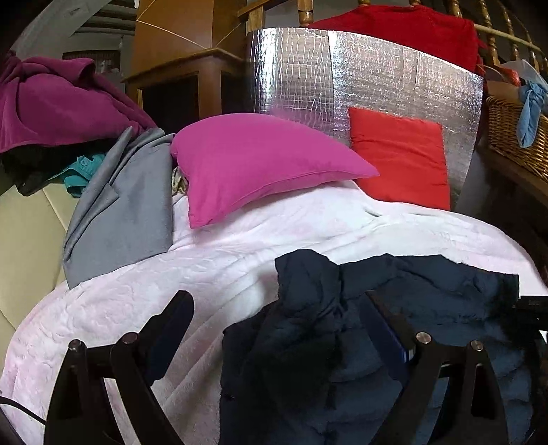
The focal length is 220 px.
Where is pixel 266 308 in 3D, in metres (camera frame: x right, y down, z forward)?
(-0.009, 0.097, 0.230)

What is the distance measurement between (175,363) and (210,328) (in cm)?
6.5

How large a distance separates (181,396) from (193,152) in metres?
0.38

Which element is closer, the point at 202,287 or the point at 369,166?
the point at 202,287

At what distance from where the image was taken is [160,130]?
0.50 m

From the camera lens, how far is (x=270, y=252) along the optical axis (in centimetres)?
38.0

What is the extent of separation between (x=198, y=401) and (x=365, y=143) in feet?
2.65

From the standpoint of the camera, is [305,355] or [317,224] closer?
[305,355]

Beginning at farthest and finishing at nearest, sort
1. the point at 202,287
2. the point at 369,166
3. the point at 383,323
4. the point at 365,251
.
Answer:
1. the point at 369,166
2. the point at 365,251
3. the point at 202,287
4. the point at 383,323

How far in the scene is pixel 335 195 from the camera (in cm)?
45.9

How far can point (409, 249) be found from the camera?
1.238 ft

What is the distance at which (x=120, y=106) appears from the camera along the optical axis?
0.43 m

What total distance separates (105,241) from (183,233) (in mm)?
172

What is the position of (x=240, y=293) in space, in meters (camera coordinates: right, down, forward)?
(-0.046, 0.096, 0.282)

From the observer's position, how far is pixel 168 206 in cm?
41.9

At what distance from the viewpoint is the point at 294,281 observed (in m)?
0.20

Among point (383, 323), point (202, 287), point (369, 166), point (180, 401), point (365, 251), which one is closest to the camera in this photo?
point (383, 323)

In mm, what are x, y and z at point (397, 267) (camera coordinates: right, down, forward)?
(151, 54, 231)

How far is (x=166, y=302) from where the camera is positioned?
0.27 m

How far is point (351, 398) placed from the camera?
4.50 inches

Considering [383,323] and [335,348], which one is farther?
[335,348]

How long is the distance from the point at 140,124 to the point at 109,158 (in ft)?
0.79

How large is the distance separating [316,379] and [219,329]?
5.45 inches
